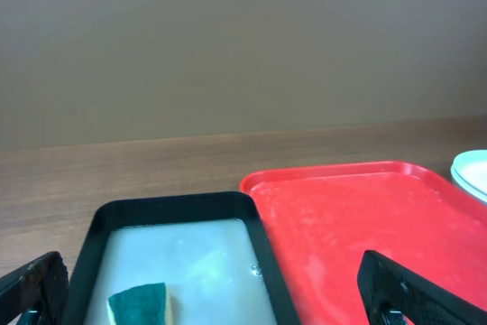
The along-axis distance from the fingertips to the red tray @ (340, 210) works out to ten inches.
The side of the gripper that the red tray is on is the right.
